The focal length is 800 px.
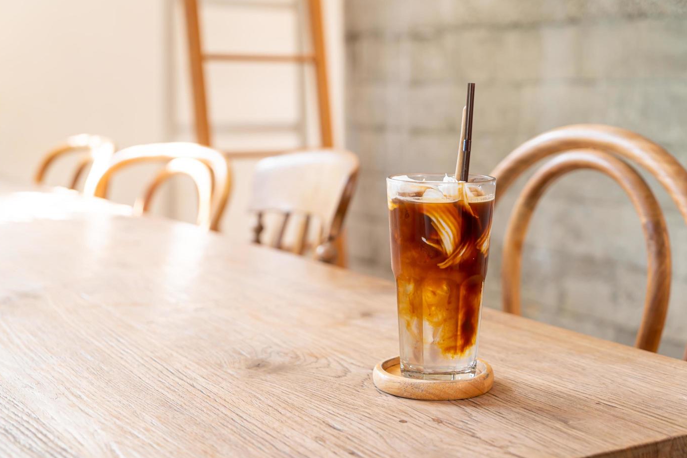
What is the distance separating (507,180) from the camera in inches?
40.0

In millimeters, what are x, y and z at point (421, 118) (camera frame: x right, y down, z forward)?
(310, -441, 3201)

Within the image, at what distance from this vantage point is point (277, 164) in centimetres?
139

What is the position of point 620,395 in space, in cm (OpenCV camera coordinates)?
(19, 11, 55)

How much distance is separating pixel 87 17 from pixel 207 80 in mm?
546

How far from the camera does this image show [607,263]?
2525 mm

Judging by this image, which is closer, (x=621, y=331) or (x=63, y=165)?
(x=621, y=331)

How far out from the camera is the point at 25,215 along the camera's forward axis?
1.49m

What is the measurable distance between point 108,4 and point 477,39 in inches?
58.1

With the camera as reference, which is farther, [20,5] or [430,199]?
[20,5]

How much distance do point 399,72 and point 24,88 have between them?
1.49 m

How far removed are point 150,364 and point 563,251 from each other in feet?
7.31

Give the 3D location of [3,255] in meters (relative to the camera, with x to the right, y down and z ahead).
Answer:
(-0.46, 0.04, 1.09)

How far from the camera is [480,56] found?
2.91m

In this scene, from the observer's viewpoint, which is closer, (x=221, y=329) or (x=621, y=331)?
(x=221, y=329)

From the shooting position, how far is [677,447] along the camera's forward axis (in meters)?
0.47

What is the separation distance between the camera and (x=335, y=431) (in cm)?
48

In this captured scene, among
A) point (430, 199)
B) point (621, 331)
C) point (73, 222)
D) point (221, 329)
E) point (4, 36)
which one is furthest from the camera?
point (4, 36)

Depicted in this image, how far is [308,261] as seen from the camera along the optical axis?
1048 mm

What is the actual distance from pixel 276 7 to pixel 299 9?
0.38 feet

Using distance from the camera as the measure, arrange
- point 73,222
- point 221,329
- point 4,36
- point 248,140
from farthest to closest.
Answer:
point 248,140 → point 4,36 → point 73,222 → point 221,329

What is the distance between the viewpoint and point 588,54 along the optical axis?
8.33 feet

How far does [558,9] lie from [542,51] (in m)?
0.15
